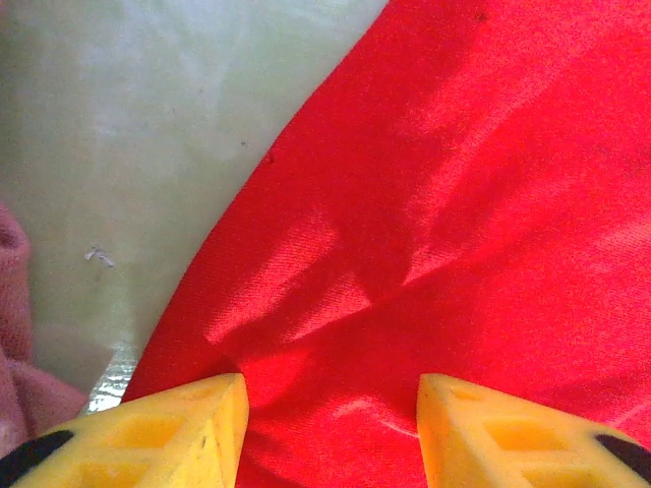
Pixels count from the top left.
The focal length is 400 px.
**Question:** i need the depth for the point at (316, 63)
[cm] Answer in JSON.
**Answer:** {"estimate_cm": 7.9}

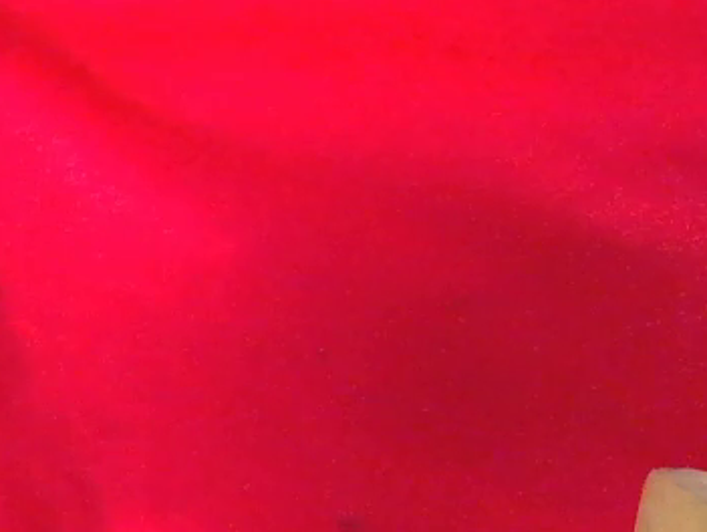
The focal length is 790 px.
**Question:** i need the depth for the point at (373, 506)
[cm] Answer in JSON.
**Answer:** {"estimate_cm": 15.3}

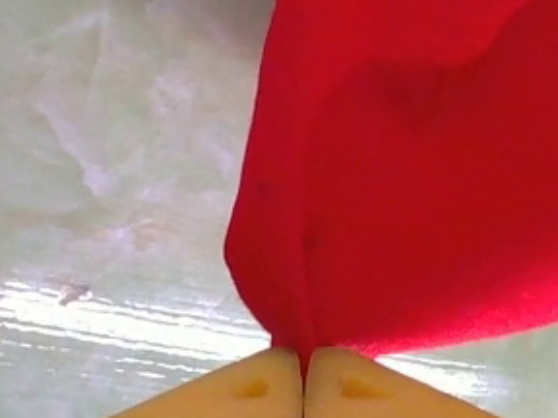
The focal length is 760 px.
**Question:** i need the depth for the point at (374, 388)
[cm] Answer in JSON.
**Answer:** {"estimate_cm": 8.3}

